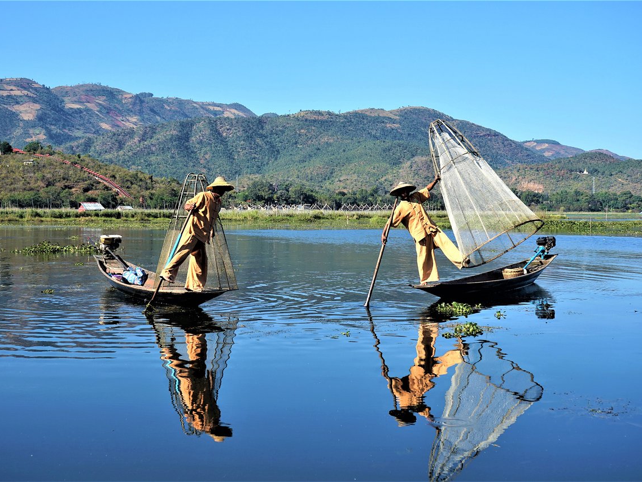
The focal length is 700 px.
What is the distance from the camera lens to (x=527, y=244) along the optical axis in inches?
1669

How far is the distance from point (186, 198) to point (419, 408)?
9799 millimetres

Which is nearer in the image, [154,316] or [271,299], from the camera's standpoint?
[154,316]

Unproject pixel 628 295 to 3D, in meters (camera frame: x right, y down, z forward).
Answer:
(8.46, 1.49, 19.11)

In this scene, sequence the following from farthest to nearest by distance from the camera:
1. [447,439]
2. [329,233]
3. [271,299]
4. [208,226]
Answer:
[329,233] → [271,299] → [208,226] → [447,439]

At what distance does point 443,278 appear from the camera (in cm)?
2277

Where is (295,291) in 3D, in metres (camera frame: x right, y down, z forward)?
(-0.70, 1.40, 19.19)

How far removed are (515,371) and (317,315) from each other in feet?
19.0

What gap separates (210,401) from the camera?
885 centimetres

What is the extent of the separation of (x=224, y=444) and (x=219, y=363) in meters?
3.49

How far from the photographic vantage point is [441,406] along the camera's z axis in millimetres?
8669

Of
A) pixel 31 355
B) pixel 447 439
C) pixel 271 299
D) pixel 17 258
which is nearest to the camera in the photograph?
pixel 447 439

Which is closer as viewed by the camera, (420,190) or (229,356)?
(229,356)

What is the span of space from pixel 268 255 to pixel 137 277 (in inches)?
553

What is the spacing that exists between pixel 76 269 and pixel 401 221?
42.2 feet

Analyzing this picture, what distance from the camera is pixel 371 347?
12014 millimetres

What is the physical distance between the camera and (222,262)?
51.9 ft

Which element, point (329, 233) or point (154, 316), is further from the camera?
point (329, 233)

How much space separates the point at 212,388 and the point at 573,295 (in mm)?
12927

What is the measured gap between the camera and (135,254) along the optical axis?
30.6 metres

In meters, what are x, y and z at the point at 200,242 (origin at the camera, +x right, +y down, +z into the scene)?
(-2.63, 0.03, 15.25)

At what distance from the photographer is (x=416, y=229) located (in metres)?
16.2

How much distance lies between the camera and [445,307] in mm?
16228
